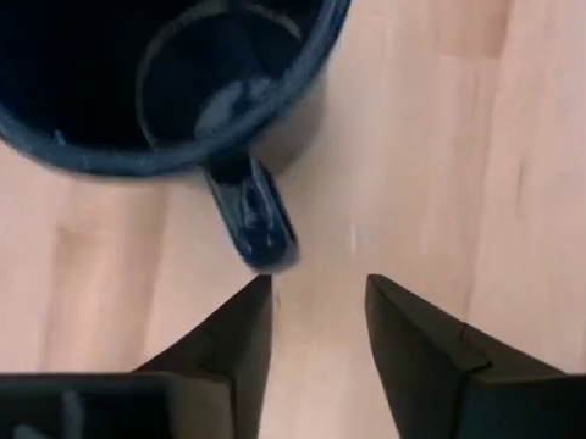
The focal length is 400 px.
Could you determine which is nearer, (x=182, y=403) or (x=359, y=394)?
(x=182, y=403)

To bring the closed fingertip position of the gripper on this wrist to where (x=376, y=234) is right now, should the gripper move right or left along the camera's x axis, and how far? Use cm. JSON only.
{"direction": "right", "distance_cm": 2.5}

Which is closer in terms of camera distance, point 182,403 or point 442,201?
point 182,403

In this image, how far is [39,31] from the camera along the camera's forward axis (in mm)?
115

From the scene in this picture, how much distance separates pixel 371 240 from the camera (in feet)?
0.550

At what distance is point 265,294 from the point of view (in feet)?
0.299

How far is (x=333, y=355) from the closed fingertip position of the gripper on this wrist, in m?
0.069

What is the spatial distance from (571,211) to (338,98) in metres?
0.106

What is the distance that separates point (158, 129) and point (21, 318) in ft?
0.353

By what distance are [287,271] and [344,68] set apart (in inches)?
3.58

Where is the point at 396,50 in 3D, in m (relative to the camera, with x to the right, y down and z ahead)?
(0.044, -0.073, 0.171)

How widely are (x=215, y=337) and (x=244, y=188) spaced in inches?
1.67

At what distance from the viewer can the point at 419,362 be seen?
0.074 m

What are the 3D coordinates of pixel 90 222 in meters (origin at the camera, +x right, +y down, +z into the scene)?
(-0.092, 0.001, 0.179)

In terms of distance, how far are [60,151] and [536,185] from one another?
0.556ft

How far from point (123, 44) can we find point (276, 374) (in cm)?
14.9

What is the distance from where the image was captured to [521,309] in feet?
0.528

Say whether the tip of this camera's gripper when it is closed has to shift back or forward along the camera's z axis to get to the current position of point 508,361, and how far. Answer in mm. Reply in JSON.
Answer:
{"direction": "back", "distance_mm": 47}

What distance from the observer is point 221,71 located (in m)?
0.176

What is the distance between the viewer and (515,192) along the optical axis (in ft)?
0.537

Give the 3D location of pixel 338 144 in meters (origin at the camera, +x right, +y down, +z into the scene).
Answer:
(0.020, -0.032, 0.171)

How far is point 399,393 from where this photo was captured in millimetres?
84

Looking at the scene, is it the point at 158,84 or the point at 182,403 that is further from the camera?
the point at 158,84

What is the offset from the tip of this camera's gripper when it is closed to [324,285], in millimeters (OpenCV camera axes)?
(3, 9, 59)

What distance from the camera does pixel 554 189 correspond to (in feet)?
0.532
